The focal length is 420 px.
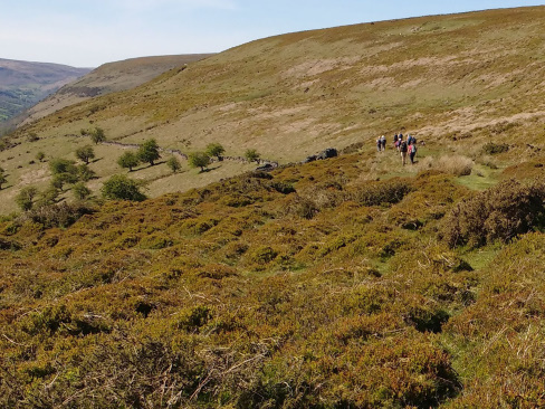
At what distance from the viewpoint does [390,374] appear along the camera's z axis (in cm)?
724

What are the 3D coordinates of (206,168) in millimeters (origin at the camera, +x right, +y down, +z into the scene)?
(-9483, -5182, 59587)

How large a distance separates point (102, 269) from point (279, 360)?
33.4ft

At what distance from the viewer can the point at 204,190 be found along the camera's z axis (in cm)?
3494

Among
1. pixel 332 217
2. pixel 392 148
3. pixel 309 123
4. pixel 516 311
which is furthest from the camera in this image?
pixel 309 123

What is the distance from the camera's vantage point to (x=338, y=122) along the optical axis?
66.5 m

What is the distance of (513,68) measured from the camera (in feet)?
215

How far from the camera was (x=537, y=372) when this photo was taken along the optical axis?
688cm

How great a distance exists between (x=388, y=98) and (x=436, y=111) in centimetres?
1596

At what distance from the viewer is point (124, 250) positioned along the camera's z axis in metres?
19.1

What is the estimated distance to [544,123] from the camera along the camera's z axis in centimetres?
3751

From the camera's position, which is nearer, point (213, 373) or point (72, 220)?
point (213, 373)

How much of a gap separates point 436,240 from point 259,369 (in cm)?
1000

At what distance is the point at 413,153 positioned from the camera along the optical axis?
3104cm

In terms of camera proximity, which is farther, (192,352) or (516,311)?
(516,311)

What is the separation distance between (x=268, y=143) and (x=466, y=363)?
59.1 meters

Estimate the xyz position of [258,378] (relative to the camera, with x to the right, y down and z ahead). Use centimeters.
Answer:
(-22, 277, 668)

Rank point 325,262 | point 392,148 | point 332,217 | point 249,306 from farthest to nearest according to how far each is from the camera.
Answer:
1. point 392,148
2. point 332,217
3. point 325,262
4. point 249,306

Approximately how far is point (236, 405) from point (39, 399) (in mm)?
2958

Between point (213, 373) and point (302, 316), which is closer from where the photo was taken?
point (213, 373)

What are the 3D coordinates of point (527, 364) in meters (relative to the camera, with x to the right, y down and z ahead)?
(4.27, 2.68, 7.06)

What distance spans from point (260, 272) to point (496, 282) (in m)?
7.58

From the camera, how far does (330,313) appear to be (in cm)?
1003
